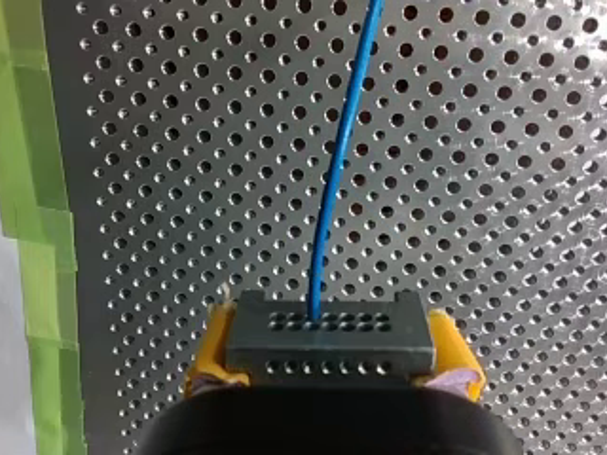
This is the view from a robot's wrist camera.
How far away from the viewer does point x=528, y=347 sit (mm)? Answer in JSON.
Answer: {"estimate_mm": 401}
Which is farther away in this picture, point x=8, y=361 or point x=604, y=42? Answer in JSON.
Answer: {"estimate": "point x=8, y=361"}
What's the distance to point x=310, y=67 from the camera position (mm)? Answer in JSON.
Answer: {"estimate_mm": 342}
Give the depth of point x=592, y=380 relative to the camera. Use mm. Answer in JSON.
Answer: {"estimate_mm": 406}
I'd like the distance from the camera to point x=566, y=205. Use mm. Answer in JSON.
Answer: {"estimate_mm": 358}
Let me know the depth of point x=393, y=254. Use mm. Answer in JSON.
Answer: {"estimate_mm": 386}
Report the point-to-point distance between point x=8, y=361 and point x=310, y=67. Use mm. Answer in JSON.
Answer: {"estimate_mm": 327}
